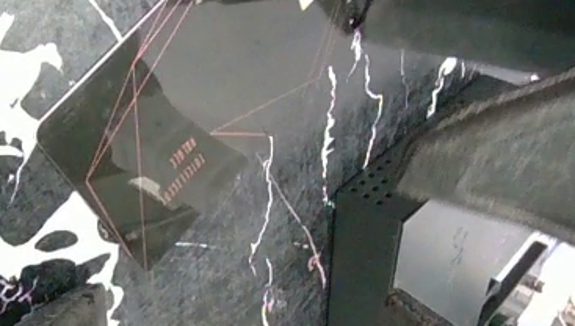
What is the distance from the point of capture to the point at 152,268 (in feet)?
0.527

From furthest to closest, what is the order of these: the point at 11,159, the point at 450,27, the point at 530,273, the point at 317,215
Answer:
the point at 530,273, the point at 317,215, the point at 450,27, the point at 11,159

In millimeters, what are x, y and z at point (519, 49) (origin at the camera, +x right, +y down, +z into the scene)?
(63, -30, 191)

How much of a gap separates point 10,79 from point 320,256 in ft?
0.458

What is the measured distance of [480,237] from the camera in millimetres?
284

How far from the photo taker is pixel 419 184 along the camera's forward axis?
0.441ft

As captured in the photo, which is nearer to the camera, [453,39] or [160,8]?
[160,8]

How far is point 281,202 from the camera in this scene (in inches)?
7.70

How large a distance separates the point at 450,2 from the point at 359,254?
8.6 cm

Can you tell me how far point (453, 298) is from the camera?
0.291m

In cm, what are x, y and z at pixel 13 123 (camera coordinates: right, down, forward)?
(-4.7, -0.7, 11.4)

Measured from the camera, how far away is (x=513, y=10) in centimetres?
18.4

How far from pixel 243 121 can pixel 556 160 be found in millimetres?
72

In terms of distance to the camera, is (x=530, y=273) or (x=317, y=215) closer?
(x=317, y=215)

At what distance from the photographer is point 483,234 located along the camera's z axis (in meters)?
0.285

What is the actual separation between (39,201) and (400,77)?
13.4cm

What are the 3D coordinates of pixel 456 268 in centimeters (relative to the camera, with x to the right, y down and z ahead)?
(6.8, 4.3, 27.5)

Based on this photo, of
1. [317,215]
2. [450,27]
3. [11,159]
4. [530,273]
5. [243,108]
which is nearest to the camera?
[11,159]

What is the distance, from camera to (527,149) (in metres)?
0.128

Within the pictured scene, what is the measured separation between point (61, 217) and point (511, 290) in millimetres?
419

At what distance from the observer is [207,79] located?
0.150m

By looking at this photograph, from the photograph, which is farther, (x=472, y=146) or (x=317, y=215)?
(x=317, y=215)

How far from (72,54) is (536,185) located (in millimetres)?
90
